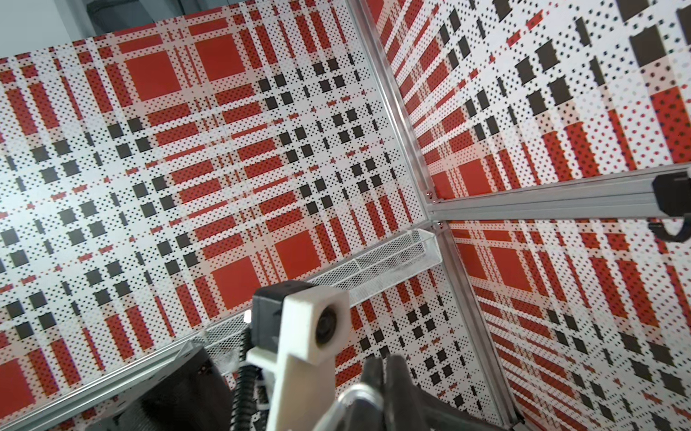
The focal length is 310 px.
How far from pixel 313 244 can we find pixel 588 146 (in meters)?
0.472

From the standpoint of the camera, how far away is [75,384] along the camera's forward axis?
566mm

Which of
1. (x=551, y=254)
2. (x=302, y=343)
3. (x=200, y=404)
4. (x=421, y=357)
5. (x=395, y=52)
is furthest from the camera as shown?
(x=421, y=357)

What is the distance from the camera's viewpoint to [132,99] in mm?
584

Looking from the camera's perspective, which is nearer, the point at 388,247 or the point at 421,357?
the point at 388,247

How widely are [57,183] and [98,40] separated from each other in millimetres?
237

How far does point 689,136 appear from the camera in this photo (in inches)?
7.65

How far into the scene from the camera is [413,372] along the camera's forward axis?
25.22 inches

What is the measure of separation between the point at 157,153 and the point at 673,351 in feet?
2.515

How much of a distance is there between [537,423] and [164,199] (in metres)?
0.827

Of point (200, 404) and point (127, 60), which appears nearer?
point (200, 404)

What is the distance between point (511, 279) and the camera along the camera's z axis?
0.486 meters

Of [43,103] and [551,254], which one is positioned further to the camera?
[43,103]

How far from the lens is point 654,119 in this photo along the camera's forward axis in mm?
211

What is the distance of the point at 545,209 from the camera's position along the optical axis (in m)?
0.312

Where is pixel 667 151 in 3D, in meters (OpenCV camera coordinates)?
(0.254, -0.047, 0.211)

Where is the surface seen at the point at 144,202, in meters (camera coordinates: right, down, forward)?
(-0.344, -0.022, 0.584)

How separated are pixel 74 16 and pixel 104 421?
68.9cm

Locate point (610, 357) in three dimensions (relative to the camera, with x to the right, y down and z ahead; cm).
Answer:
(33.9, 17.0, 35.6)

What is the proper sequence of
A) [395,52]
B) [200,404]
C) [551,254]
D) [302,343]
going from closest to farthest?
[302,343] < [200,404] < [551,254] < [395,52]

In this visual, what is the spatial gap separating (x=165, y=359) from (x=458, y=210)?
1.791ft

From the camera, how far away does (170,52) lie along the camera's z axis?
59.3 centimetres

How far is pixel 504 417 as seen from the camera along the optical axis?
2.098ft
